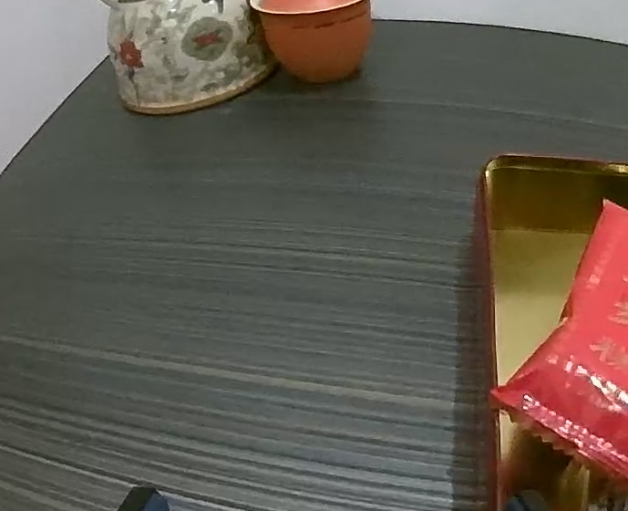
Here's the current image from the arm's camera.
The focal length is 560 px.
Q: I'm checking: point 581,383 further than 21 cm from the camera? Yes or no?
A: no
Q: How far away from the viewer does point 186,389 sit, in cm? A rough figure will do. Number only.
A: 24
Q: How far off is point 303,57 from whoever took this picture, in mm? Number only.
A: 390
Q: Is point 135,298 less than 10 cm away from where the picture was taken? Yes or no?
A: no
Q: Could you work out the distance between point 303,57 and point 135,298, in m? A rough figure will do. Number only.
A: 0.21
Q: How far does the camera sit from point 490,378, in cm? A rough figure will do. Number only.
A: 18
